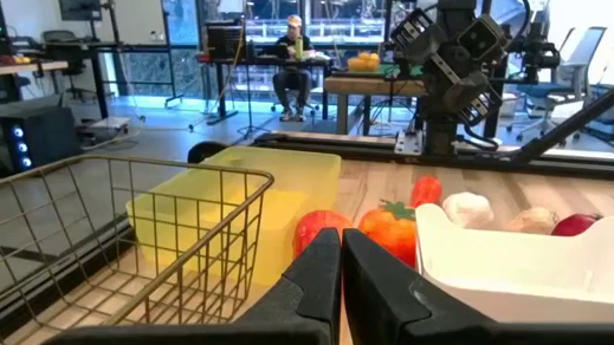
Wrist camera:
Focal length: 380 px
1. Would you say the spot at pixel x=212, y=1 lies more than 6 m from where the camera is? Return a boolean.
False
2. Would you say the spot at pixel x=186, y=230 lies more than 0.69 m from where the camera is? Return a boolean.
False
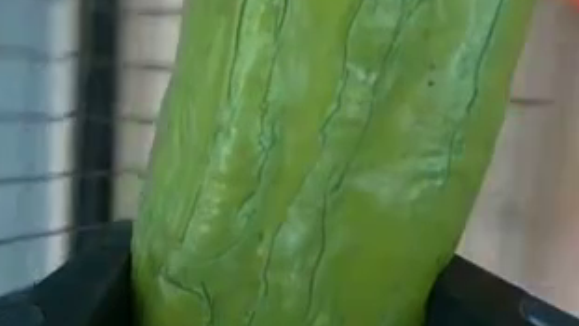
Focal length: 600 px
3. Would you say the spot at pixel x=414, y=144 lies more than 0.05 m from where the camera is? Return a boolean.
True
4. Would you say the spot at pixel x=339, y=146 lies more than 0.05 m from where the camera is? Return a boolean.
True
